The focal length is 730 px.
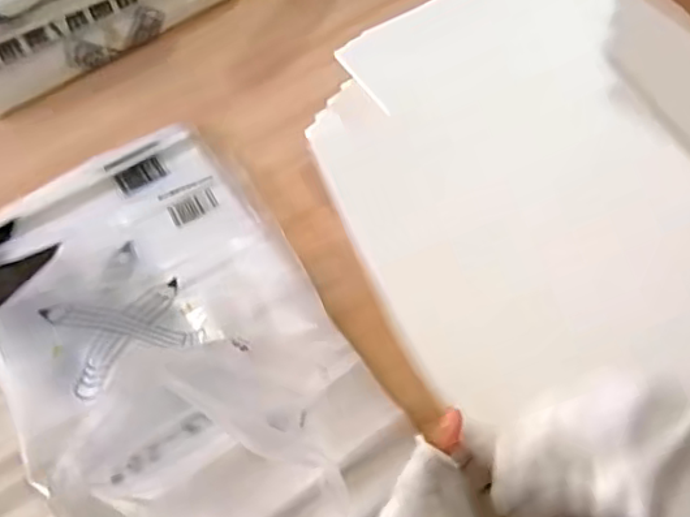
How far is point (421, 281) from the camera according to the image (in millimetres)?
605

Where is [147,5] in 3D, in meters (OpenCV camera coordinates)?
(-0.233, -0.302, 0.918)

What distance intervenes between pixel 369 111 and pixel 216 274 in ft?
0.721

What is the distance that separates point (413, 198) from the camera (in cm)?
64.2

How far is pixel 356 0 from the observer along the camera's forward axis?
0.970 meters

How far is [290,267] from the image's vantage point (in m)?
0.691

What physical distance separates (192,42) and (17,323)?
0.426m

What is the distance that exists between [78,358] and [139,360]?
48 millimetres

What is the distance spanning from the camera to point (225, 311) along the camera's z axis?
0.624m

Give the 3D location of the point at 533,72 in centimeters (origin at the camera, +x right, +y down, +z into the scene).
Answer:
(18.8, -18.1, 71.2)

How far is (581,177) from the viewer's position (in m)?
0.613

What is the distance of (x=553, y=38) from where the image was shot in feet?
2.402

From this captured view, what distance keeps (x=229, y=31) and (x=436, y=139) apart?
0.378 m

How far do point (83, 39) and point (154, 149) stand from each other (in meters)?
0.200

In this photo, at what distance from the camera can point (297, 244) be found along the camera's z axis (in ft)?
2.207

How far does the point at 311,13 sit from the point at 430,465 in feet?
2.316

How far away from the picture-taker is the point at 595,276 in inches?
23.04

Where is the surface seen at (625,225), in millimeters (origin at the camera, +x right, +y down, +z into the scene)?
(233, -26, 584)
